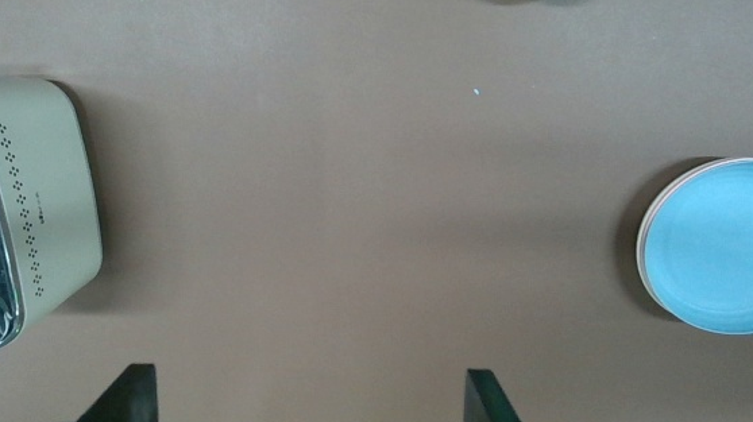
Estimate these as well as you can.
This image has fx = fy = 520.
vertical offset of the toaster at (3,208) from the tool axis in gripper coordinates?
1.1 inches up.

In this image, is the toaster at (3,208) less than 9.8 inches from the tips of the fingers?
No.

